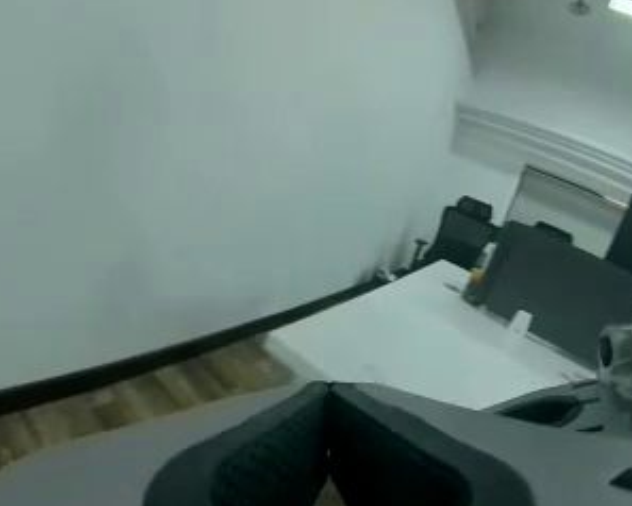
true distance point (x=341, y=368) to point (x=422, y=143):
261.1 centimeters.
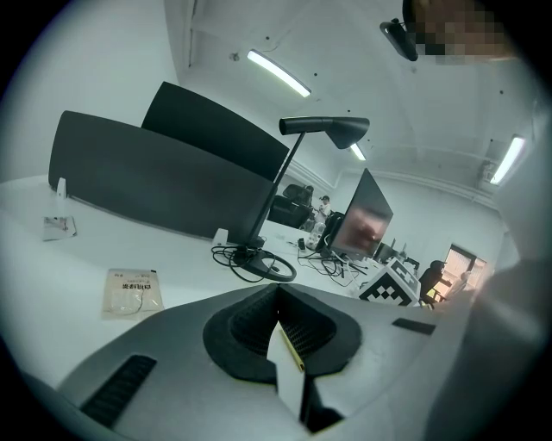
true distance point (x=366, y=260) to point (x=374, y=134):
326.6 centimeters.
